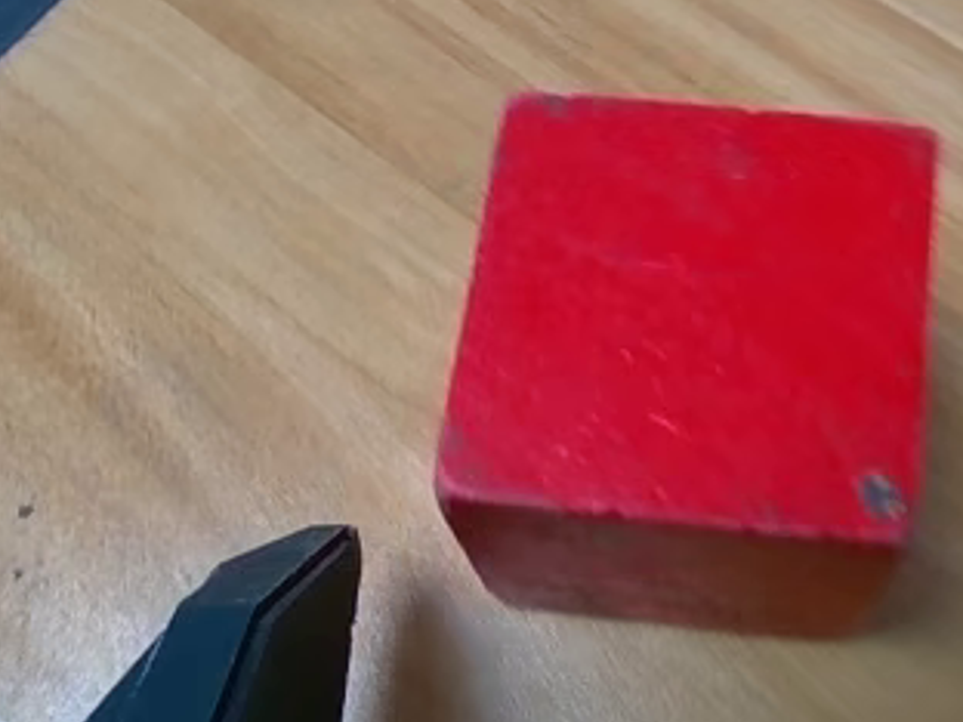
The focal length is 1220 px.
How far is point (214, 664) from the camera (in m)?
0.093
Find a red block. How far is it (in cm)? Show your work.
Position in the image: (686, 418)
Edge pixels: (461, 342), (925, 386)
Span in pixels = sqrt((925 - 461)^2 + (386 - 342)^2) = 466 px
True span: about 4.0 cm
Depth = focal length * true span / span in pixels = 1220 * 4.0 / 466 = 10.5 cm
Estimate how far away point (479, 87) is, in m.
0.165
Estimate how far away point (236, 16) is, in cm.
17.1
